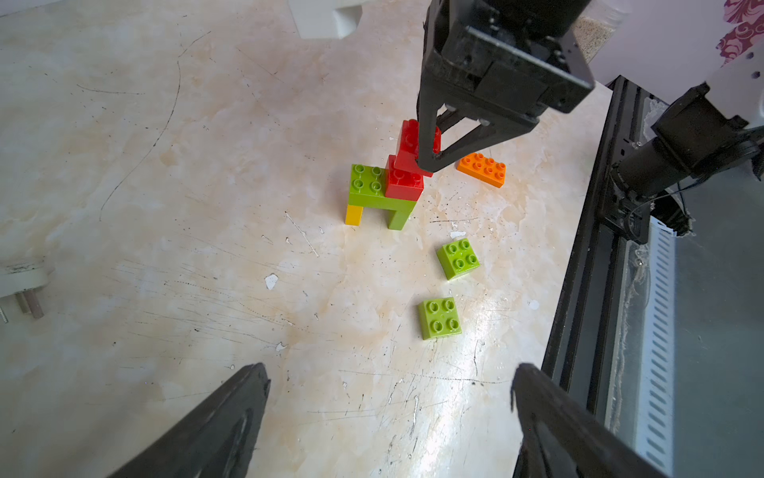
**Question:** distance from fingertips to the orange brick located at <476, 165>? [centimetres] A rough figure will do.
**Answer:** Approx. 31 centimeters.

**Question:** How far should you strafe to line up with the yellow leg? [centimetres] A rough figure will do.
**Answer:** 3 centimeters to the left.

**Question:** How far across, left or right, is the green brick located at <439, 316> from the jaws? [centimetres] A rough figure will do.
**Answer:** 5 centimeters to the right.

